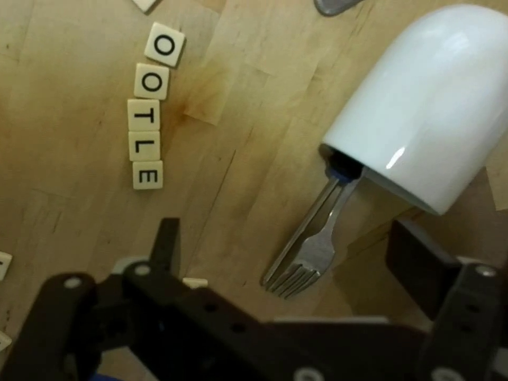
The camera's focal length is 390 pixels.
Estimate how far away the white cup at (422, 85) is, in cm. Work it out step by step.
Real size ≈ 7.5 cm
Edges: (381, 56), (499, 138)
Apparent size = √((499 - 381)² + (138 - 56)²) = 144 px
Distance = focal length × real size / apparent size = 390 × 7.5 / 144 = 20.3 cm
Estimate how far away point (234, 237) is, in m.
0.279
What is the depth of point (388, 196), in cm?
29.5
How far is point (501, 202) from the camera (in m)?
0.320
